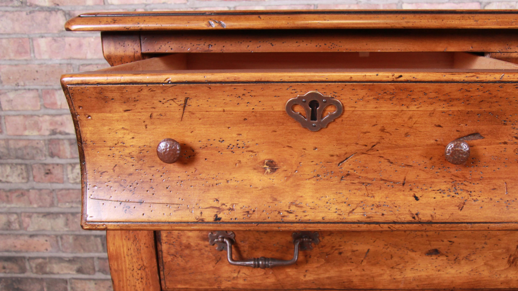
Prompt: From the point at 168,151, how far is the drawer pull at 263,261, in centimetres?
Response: About 25.1 centimetres

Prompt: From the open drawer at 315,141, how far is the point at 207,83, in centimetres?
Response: About 15.5 centimetres

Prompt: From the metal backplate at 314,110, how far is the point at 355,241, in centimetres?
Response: About 26.8 centimetres

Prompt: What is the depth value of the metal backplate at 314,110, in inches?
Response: About 28.7 inches

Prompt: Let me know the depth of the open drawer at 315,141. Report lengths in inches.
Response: About 29.1 inches

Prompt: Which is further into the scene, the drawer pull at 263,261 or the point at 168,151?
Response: The drawer pull at 263,261

